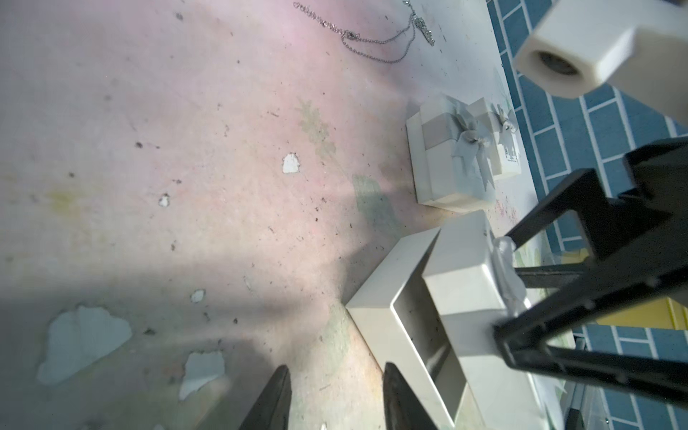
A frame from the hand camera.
**so is the jewelry box at (376, 301) left of the tool tip or what
Return a boolean.**
false

